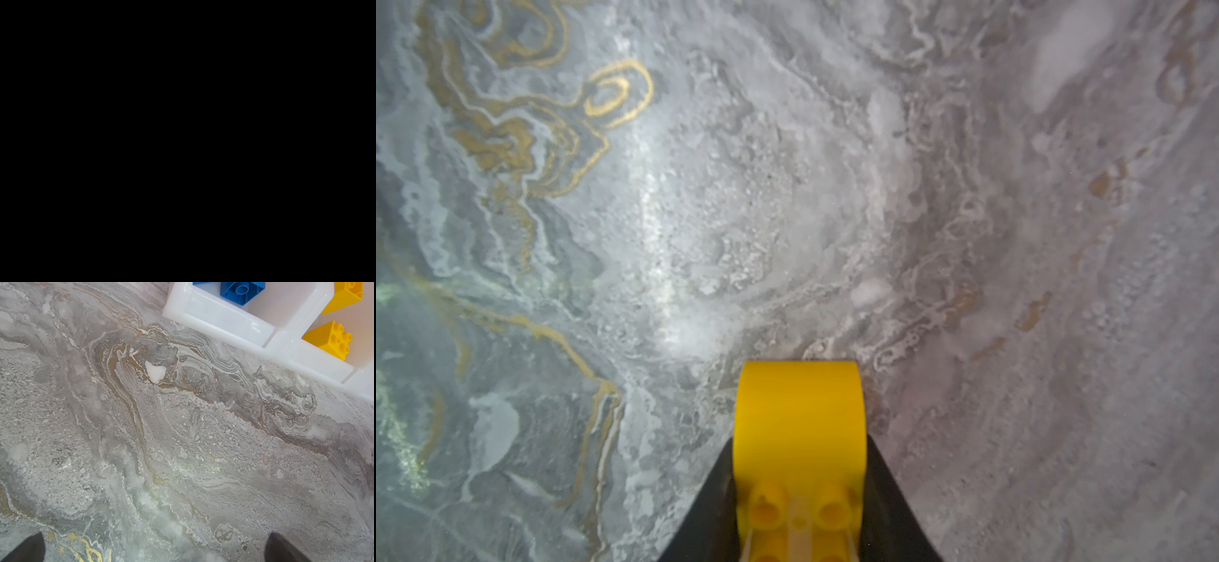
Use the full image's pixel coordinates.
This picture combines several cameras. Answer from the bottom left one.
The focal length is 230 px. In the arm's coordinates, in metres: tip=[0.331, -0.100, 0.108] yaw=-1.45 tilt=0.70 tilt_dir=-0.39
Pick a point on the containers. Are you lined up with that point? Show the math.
Containers: pixel (219, 318)
Where the gripper would land if lowered vertically: (105, 500)
Error right in the image ≈ 0.088 m
Error up in the image ≈ 0.141 m
Image right, in the arm's axes = (cos(yaw), sin(yaw)) = (cos(-1.45), sin(-1.45)) = (0.121, -0.993)
Image up, in the arm's axes = (-sin(yaw), cos(yaw)) = (0.993, 0.121)
Move = error right × image right + error up × image up = 0.088 × (0.121, -0.993) + 0.141 × (0.993, 0.121) = (0.151, -0.070) m
Target = tip + move = (0.331, -0.100) + (0.151, -0.070) = (0.482, -0.170) m
Distance to move = √(0.151² + (-0.070)²) = 0.166 m
Lined up (within 0.02 m)? 0.166 ≥ 0.02, so no
